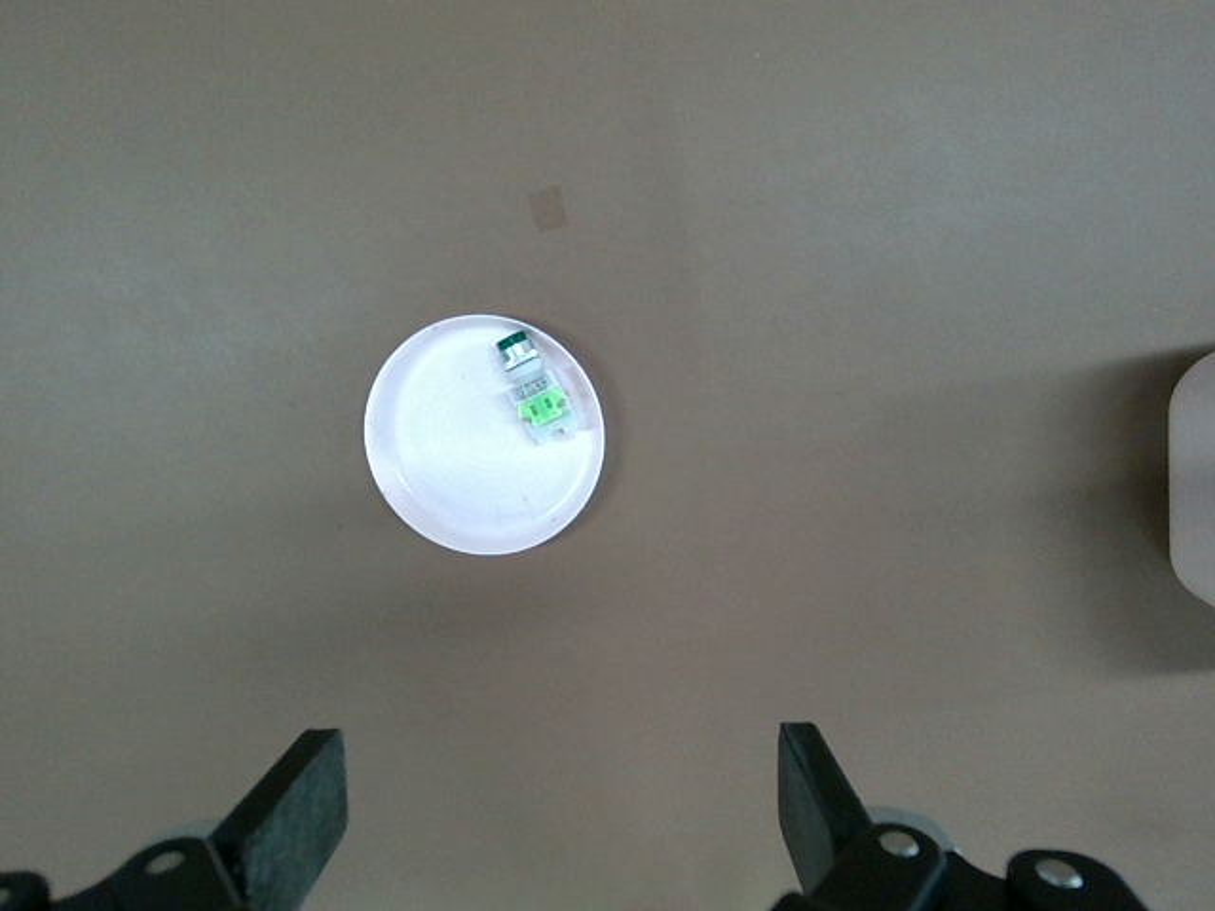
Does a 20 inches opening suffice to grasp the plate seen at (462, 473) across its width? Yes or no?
Yes.
